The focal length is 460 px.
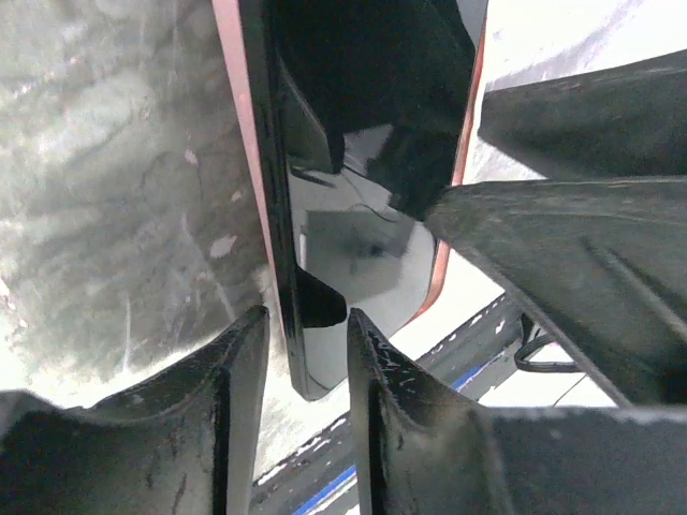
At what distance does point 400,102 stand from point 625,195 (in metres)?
0.059

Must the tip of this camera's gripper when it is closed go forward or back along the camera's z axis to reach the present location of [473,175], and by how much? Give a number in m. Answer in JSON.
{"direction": "forward", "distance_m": 0.042}

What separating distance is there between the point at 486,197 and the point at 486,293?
174 mm

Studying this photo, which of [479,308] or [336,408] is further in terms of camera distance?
[479,308]

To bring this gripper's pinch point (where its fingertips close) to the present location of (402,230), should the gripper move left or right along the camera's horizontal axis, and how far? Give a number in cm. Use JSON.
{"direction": "right", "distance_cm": 3.1}

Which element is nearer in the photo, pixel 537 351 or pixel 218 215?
pixel 218 215

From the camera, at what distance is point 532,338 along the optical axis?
1.120 ft

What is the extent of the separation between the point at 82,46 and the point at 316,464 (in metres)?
0.220

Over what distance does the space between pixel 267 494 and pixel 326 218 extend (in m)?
0.163

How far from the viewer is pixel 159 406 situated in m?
0.071

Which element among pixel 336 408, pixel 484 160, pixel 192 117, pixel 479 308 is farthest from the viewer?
pixel 479 308

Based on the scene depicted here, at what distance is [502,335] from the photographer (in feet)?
1.056

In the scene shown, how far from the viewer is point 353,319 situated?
0.130m

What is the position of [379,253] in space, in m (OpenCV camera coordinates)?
(0.012, -0.001, 0.154)

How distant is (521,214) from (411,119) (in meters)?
0.045

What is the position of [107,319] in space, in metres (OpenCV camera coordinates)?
(-0.061, 0.016, 0.117)

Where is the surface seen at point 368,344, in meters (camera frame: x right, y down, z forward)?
(0.006, 0.020, 0.106)

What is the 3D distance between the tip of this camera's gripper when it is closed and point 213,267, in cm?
3.5

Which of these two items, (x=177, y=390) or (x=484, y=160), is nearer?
(x=177, y=390)

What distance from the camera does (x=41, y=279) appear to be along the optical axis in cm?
10.0

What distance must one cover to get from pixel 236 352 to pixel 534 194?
7.3cm

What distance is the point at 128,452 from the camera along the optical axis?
1.83 inches

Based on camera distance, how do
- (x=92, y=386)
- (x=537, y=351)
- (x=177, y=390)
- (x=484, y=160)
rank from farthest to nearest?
(x=537, y=351) → (x=484, y=160) → (x=92, y=386) → (x=177, y=390)

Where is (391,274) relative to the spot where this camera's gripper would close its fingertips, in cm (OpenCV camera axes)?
(2.8, -1.3, 1.6)

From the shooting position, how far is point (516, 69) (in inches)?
6.74

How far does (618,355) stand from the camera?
0.374 feet

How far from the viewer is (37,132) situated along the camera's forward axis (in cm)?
8.5
